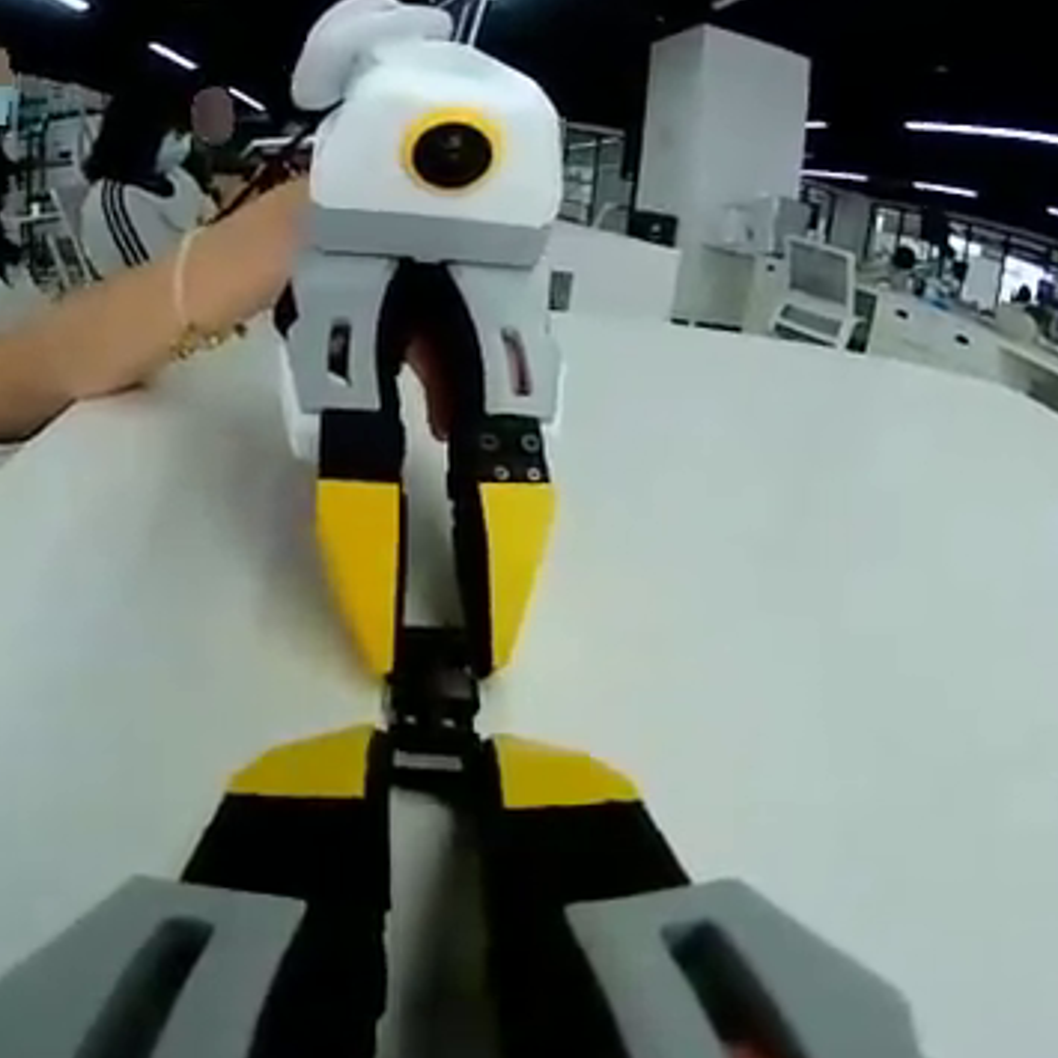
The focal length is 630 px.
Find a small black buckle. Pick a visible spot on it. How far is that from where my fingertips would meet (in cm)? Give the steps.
Where the fingertips would meet: pixel (497, 728), depth ≈ 12.8 cm
Small black buckle: pixel (430, 686), depth ≈ 15.3 cm
Ahead = object depth - fingertip depth = 15.3 - 12.8 = 2.5 cm
Right of the fingertips ≈ -1.5 cm
Down from the fingertips ≈ -0.1 cm
Straight-line distance = √(ahead² + right² + down²) = √(2.5² + (-1.5)² + (-0.1)²) = 2.9 cm
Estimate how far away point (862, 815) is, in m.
0.117
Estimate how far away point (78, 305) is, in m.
0.308
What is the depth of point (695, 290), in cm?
423.7
